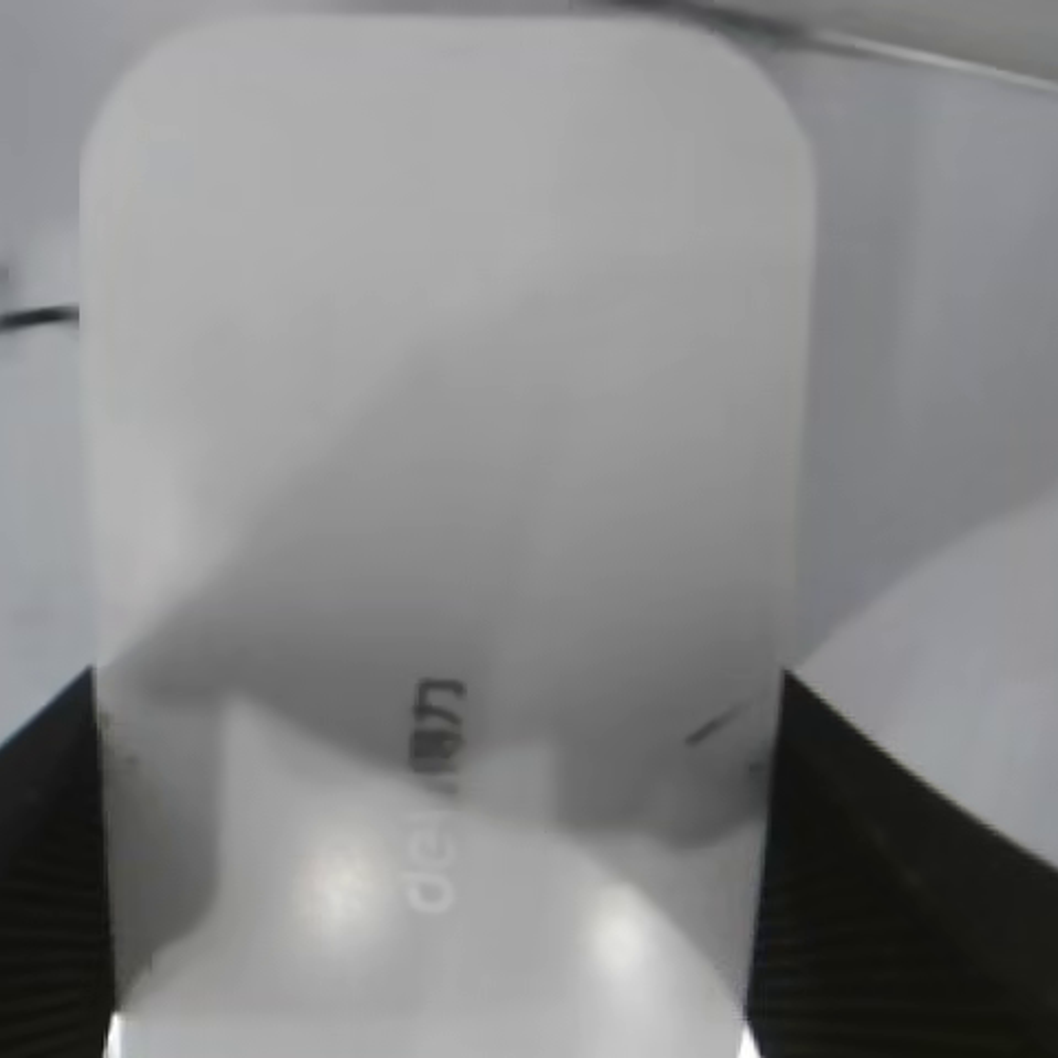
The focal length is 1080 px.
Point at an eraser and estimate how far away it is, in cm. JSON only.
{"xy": [441, 441], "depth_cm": 9.3}
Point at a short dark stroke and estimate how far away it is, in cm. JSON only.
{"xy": [36, 318], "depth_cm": 11.8}
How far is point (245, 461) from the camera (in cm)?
9.4
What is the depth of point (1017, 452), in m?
0.123
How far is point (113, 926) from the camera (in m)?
0.103
